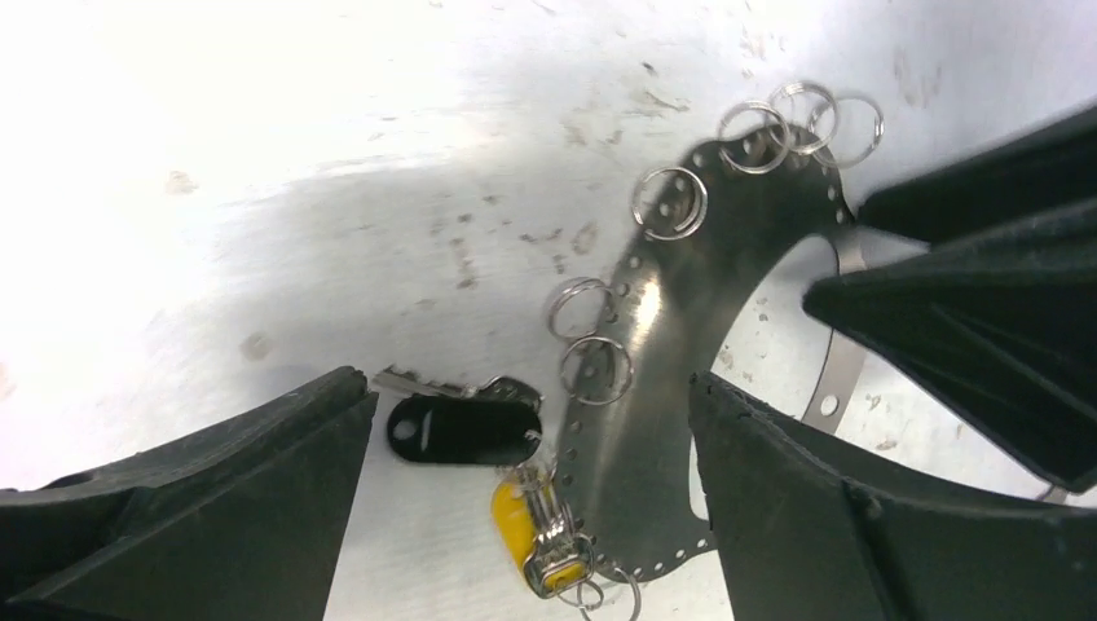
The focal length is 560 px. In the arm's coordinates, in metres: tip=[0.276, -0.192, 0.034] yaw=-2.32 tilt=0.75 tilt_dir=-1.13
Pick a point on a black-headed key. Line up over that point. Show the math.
Black-headed key: pixel (467, 431)
Spot straight below the gripper: (500, 354)
Gap right in the image ≈ -0.011 m
Gap up in the image ≈ -0.023 m
Image right, in the arm's axes = (cos(yaw), sin(yaw)) = (cos(-2.32), sin(-2.32)) = (-0.681, -0.732)
Image up, in the arm's axes = (-sin(yaw), cos(yaw)) = (0.732, -0.681)
Move = gap right × image right + gap up × image up = -0.011 × (-0.681, -0.732) + (-0.023) × (0.732, -0.681) = (-0.009, 0.024) m
Goal = tip + move = (0.276, -0.192) + (-0.009, 0.024) = (0.267, -0.168) m
Length of the move = √((-0.009)² + 0.024²) = 0.026 m
Already lined up (within 0.02 m)? 0.026 ≥ 0.02, so no
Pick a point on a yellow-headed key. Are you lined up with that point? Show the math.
Yellow-headed key: pixel (518, 519)
Spot straight below the gripper: (500, 354)
Gap right in the image ≈ 0.005 m
Gap up in the image ≈ -0.058 m
Image right, in the arm's axes = (cos(yaw), sin(yaw)) = (cos(-2.32), sin(-2.32)) = (-0.681, -0.732)
Image up, in the arm's axes = (-sin(yaw), cos(yaw)) = (0.732, -0.681)
Move = gap right × image right + gap up × image up = 0.005 × (-0.681, -0.732) + (-0.058) × (0.732, -0.681) = (-0.046, 0.036) m
Goal = tip + move = (0.276, -0.192) + (-0.046, 0.036) = (0.230, -0.156) m
Length of the move = √((-0.046)² + 0.036²) = 0.058 m
Lined up (within 0.02 m)? 0.058 ≥ 0.02, so no
